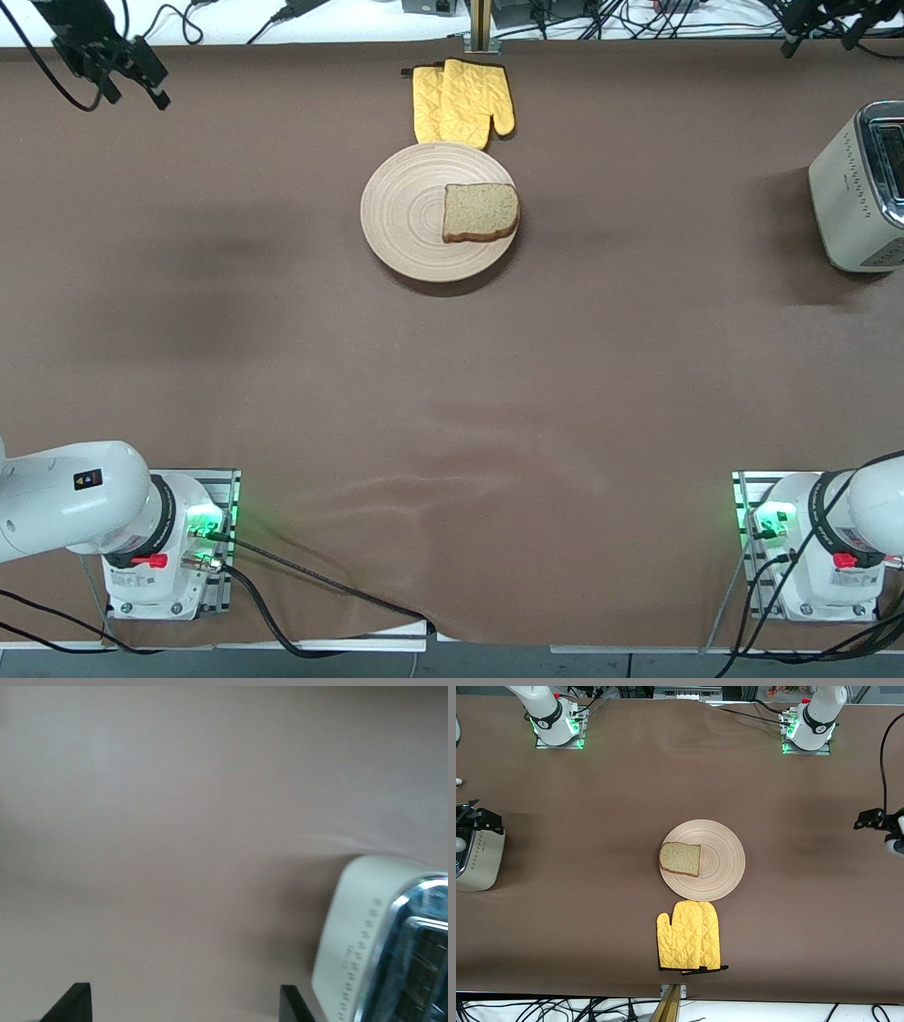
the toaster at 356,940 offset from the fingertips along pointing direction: 8 inches
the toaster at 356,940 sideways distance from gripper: right by 7 inches
